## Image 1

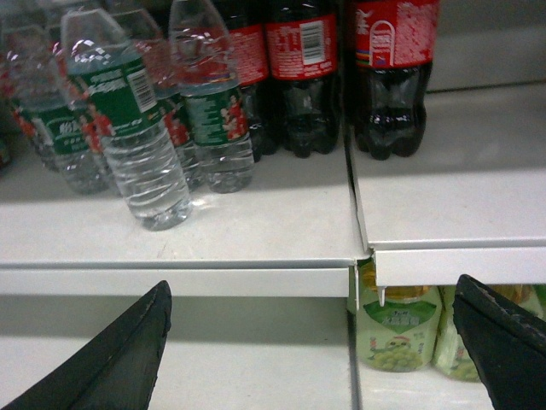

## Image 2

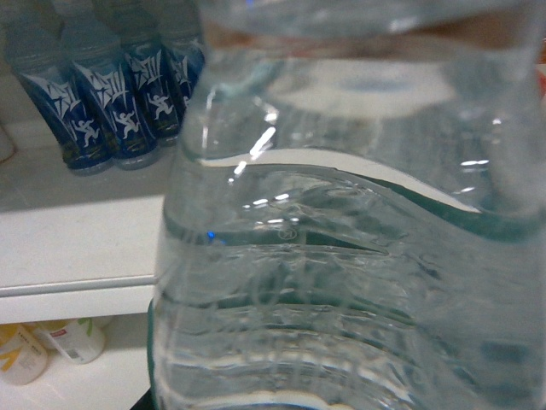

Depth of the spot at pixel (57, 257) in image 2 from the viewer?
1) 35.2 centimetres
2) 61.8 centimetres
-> 1)
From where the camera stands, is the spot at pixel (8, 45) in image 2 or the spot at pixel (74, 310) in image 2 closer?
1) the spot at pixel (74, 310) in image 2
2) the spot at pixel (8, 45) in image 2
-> 1)
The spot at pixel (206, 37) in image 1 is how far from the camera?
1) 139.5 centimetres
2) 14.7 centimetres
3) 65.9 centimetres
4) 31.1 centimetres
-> 4)
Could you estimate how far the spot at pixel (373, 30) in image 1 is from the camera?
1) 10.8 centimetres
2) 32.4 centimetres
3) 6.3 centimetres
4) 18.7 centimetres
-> 2)
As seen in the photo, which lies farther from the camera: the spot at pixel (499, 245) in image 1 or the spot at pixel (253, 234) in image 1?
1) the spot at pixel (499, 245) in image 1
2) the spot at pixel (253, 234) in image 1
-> 2)
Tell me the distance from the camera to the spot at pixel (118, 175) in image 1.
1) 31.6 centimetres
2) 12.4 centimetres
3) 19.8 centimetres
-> 1)
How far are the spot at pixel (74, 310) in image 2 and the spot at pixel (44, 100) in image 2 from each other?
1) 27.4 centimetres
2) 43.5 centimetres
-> 1)
